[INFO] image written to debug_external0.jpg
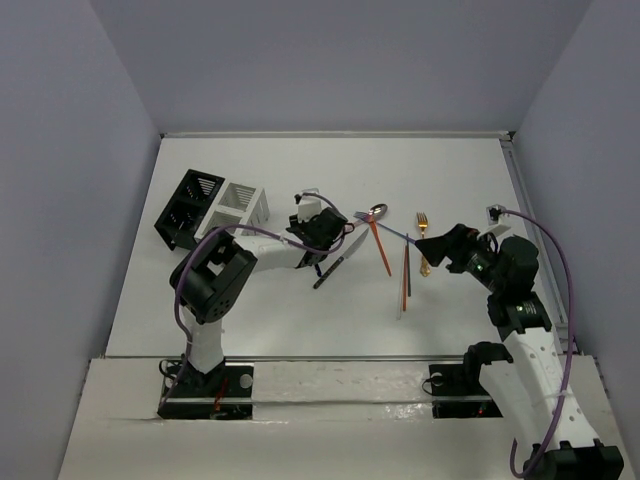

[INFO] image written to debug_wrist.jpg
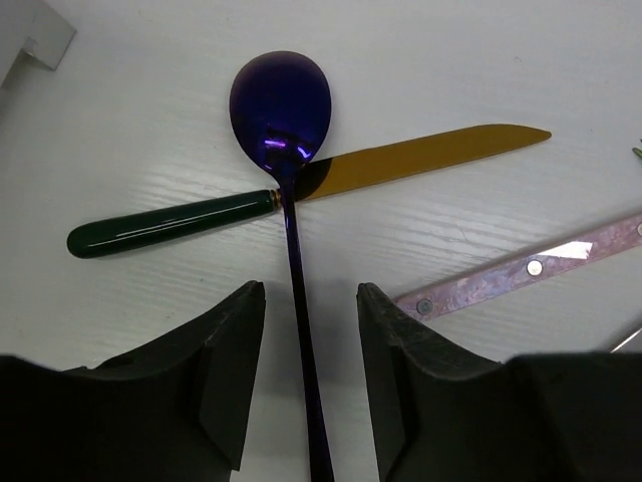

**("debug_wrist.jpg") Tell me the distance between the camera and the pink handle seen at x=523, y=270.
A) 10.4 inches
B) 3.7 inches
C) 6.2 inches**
C

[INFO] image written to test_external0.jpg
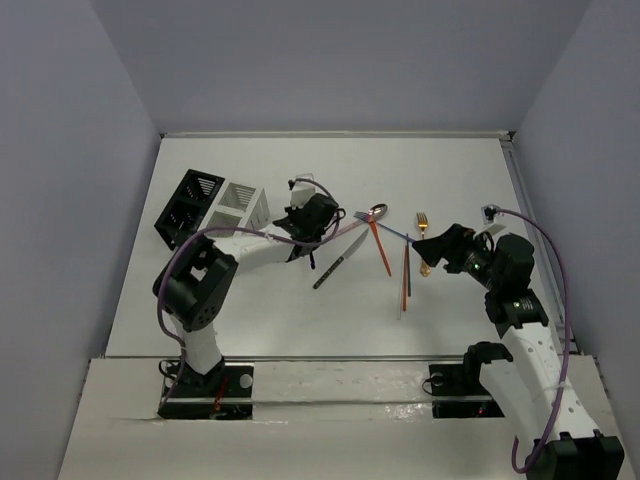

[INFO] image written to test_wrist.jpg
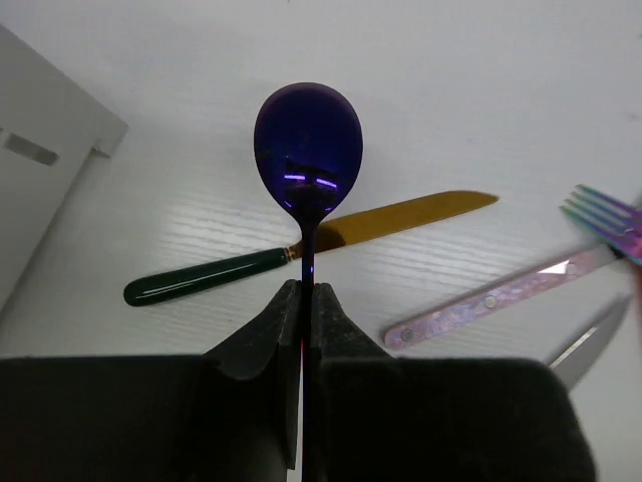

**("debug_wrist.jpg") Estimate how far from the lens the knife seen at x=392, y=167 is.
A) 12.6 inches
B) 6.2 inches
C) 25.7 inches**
B

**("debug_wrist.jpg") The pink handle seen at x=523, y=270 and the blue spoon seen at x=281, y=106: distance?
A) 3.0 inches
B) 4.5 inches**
B

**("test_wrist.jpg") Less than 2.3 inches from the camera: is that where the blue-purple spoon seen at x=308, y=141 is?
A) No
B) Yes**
A

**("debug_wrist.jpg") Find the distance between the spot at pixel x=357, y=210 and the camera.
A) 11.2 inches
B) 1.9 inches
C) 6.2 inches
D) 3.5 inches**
C

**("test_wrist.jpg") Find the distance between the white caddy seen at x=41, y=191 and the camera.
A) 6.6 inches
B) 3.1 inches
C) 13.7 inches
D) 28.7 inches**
A

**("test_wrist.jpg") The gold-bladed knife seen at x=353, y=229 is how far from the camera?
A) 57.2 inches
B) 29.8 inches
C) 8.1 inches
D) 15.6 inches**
C

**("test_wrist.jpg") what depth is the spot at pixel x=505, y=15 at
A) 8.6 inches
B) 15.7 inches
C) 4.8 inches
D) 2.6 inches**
A

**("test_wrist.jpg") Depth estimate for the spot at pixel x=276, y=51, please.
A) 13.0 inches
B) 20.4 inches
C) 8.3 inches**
C

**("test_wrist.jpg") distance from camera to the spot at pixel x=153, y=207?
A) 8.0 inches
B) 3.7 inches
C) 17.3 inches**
A

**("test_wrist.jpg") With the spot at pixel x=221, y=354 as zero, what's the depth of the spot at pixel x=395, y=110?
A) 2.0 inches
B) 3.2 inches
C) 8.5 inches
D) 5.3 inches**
D

